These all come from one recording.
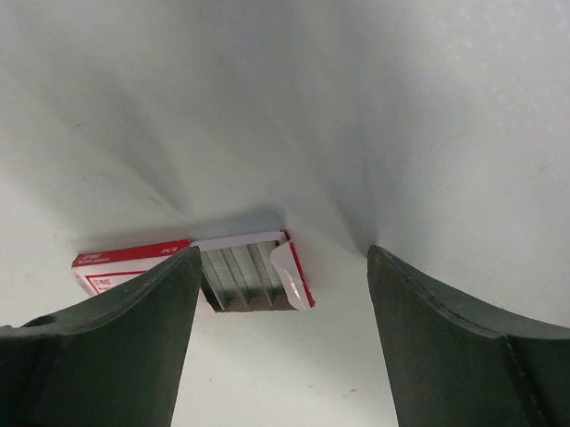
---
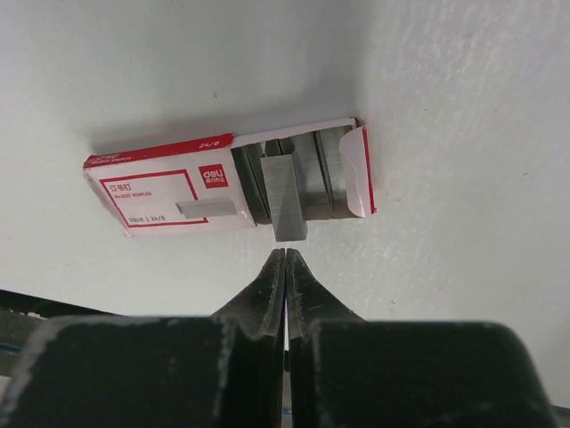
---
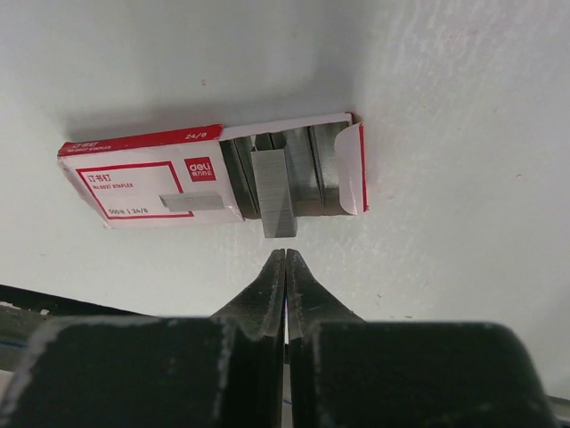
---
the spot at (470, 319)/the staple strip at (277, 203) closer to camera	The staple strip at (277, 203)
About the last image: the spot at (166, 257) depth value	188 millimeters
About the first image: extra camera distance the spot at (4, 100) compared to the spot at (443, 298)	53 millimeters
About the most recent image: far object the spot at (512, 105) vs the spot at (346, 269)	The spot at (346, 269)
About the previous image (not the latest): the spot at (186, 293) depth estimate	211 millimeters
